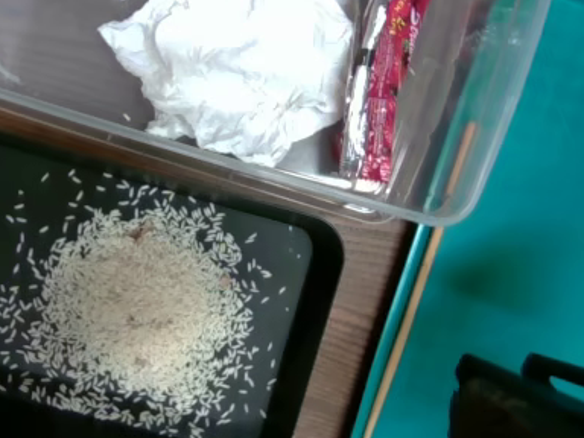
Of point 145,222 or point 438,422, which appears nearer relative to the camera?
point 145,222

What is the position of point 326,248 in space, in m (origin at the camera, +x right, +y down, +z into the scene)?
(0.022, 0.021, 0.348)

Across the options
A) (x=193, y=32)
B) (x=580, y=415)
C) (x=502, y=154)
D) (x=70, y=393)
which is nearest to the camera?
(x=580, y=415)

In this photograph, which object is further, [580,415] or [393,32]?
[393,32]

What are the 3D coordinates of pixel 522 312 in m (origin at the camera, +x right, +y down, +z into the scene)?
(0.161, 0.066, 0.375)

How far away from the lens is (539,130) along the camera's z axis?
37.1 centimetres

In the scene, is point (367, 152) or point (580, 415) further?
point (367, 152)

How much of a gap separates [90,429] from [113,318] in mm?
81

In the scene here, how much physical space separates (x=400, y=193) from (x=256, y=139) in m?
0.11

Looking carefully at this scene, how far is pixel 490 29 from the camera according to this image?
0.35 meters

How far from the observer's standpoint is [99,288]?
317 millimetres

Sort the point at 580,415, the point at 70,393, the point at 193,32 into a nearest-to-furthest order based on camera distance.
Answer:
the point at 580,415 < the point at 193,32 < the point at 70,393

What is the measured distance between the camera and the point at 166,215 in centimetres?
32.6

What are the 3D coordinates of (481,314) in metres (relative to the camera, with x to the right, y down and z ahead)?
(0.131, 0.067, 0.370)

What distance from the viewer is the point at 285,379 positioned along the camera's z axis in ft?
1.14

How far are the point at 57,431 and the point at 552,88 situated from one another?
16.32 inches

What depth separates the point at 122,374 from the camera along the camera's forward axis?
1.067ft

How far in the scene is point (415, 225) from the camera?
14.20 inches

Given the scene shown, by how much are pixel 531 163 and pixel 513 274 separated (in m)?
0.08

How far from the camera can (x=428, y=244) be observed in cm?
35.8

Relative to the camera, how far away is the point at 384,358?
35.7 centimetres

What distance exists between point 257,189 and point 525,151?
0.620 ft

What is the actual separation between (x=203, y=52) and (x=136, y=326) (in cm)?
18.2
